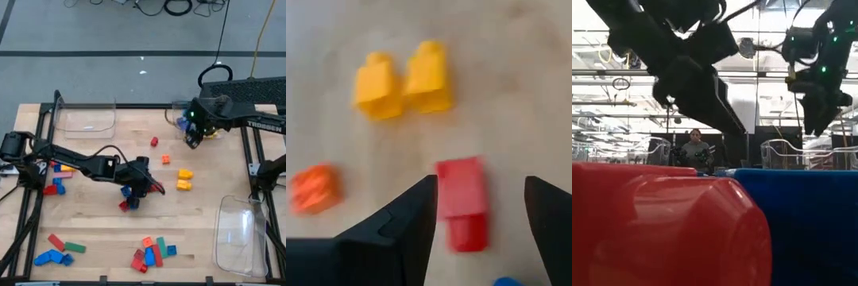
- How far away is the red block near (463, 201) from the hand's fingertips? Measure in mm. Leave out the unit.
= 52
